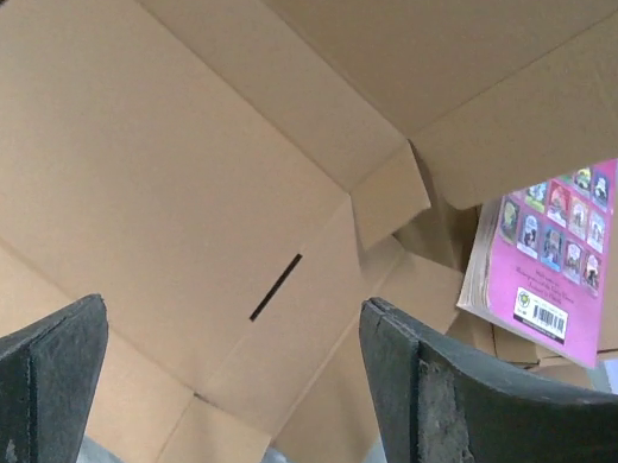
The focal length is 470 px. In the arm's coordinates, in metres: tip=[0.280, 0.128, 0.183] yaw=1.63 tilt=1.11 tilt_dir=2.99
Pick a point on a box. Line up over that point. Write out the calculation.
Box: pixel (149, 140)
Spot straight below the gripper: (144, 319)
Offset right in the picture ≈ -0.003 m
Offset up in the picture ≈ 0.123 m
Picture right, in the arm's axes = (cos(yaw), sin(yaw)) = (cos(1.63), sin(1.63)) = (-0.059, 0.998)
Picture up, in the arm's axes = (-sin(yaw), cos(yaw)) = (-0.998, -0.059)
Move = offset right × picture right + offset up × picture up = -0.003 × (-0.059, 0.998) + 0.123 × (-0.998, -0.059) = (-0.123, -0.010) m
New position = tip + move = (0.280, 0.128) + (-0.123, -0.010) = (0.157, 0.118) m
Length of the move = √((-0.123)² + (-0.010)²) = 0.123 m
Already lined up (within 0.02 m)? 0.123 ≥ 0.02, so no
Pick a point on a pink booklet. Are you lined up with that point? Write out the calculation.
Pink booklet: pixel (547, 235)
Spot straight below the gripper: (144, 319)
Offset right in the picture ≈ 0.266 m
Offset up in the picture ≈ 0.062 m
Picture right, in the arm's axes = (cos(yaw), sin(yaw)) = (cos(1.63), sin(1.63)) = (-0.059, 0.998)
Picture up, in the arm's axes = (-sin(yaw), cos(yaw)) = (-0.998, -0.059)
Move = offset right × picture right + offset up × picture up = 0.266 × (-0.059, 0.998) + 0.062 × (-0.998, -0.059) = (-0.078, 0.262) m
New position = tip + move = (0.280, 0.128) + (-0.078, 0.262) = (0.202, 0.390) m
Length of the move = √((-0.078)² + 0.262²) = 0.273 m
Lined up (within 0.02 m)? 0.273 ≥ 0.02, so no
